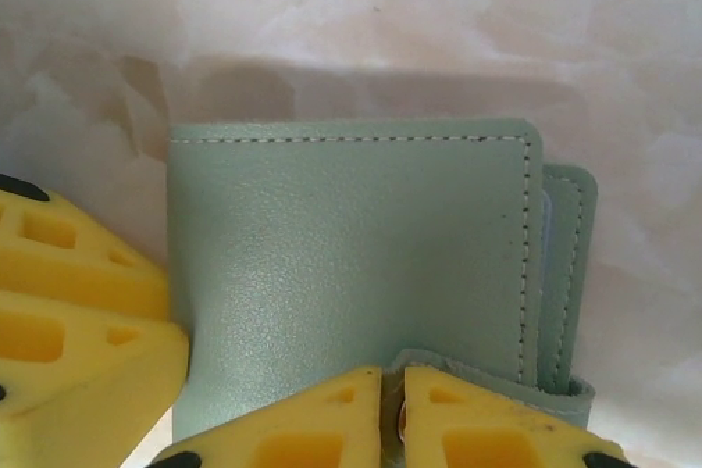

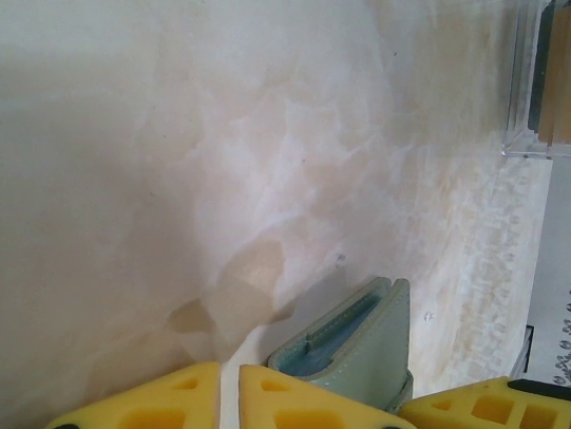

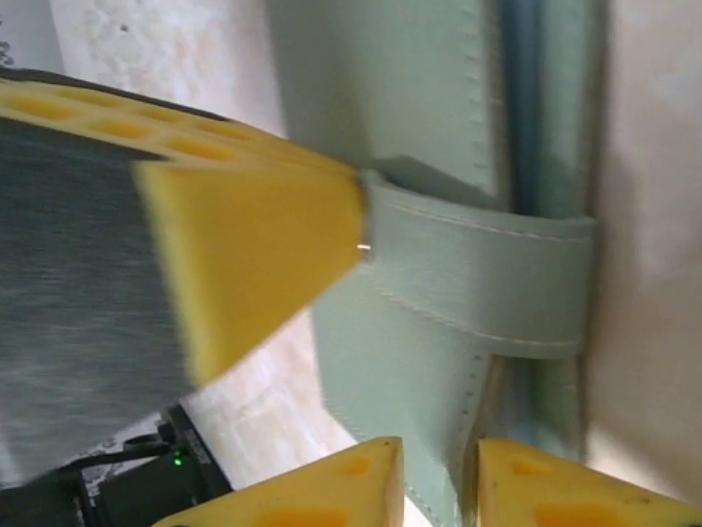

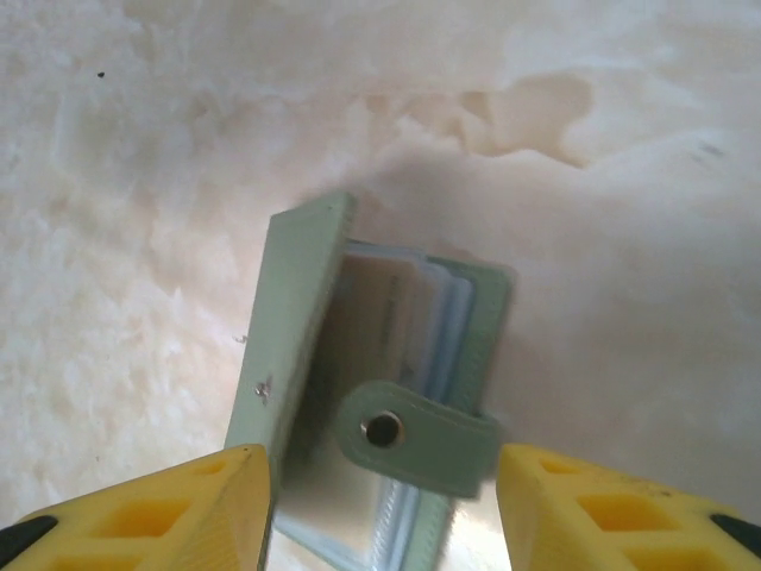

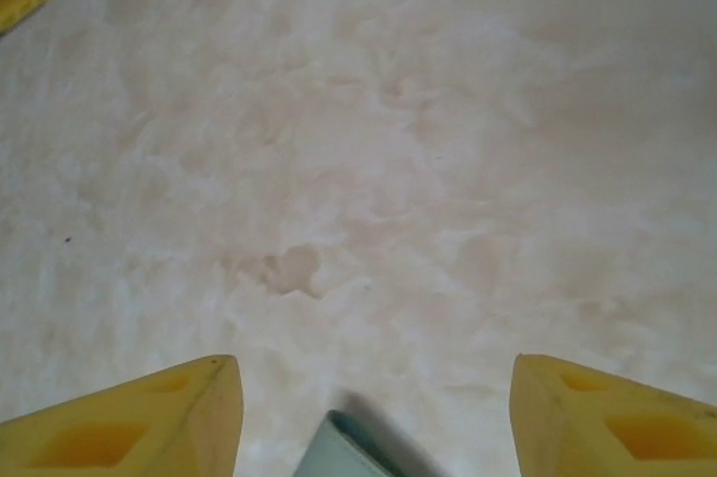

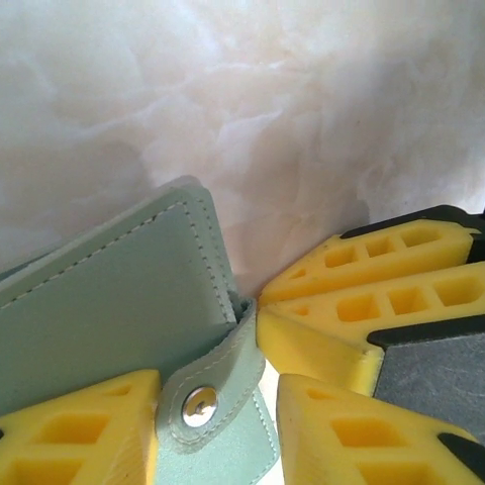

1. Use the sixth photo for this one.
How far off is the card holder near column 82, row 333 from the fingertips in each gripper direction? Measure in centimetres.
Left: 2.8 cm; up: 2.1 cm; back: 0.5 cm
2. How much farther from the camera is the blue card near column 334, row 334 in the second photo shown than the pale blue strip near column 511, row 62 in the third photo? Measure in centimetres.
4.4 cm
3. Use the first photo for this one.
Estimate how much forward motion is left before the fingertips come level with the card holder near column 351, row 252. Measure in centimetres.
1.4 cm
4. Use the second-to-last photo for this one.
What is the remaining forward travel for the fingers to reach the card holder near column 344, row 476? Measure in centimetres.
9.3 cm
